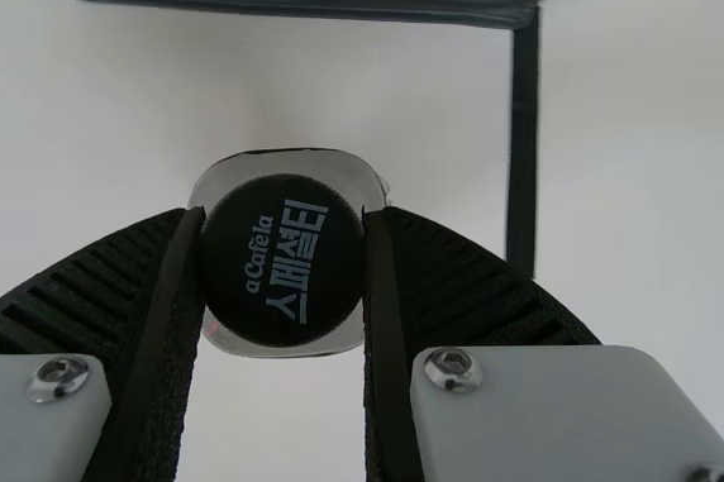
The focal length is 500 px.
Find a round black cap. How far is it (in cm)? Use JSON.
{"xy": [282, 258], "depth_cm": 10.4}
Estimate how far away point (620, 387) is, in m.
0.061
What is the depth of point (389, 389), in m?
0.067
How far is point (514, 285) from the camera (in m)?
0.087
